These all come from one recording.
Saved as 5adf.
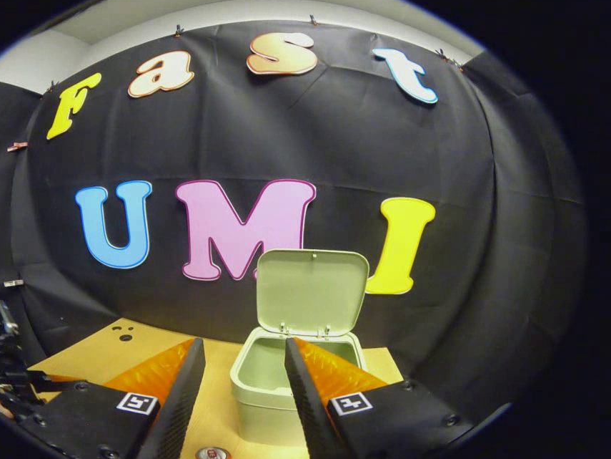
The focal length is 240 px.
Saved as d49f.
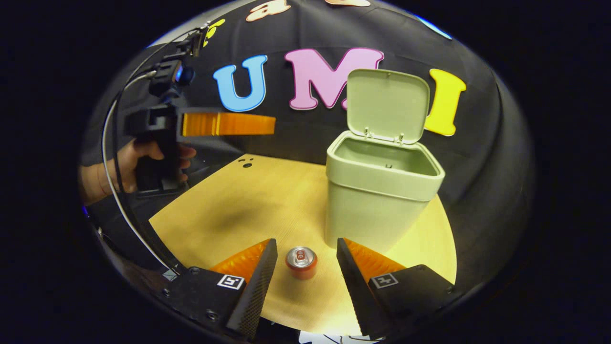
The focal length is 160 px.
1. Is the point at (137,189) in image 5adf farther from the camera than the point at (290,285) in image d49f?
Yep.
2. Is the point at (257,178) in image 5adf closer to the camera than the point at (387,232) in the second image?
Nope.
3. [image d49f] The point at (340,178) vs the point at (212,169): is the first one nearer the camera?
Yep.
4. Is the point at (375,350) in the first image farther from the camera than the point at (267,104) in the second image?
Yep.
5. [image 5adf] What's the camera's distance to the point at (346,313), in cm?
Roughly 39.1 centimetres.
